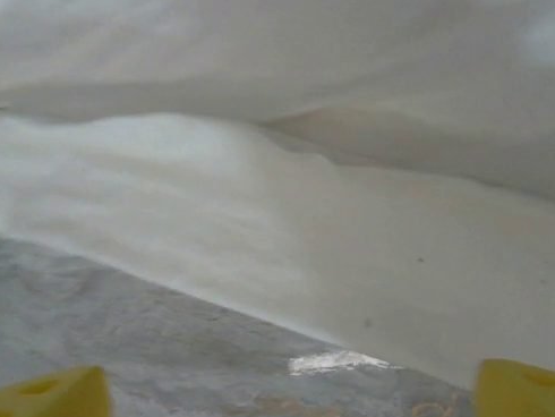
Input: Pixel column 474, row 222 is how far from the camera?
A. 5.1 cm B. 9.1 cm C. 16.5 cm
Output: C.
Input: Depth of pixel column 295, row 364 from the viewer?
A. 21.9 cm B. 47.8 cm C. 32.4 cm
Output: A.
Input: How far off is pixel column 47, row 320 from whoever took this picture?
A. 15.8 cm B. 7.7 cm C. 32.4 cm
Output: C.
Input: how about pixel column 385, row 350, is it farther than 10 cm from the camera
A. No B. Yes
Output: B.
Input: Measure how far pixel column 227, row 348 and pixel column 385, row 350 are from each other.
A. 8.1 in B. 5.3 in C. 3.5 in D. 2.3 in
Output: C.
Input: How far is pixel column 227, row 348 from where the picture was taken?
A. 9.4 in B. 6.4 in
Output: A.
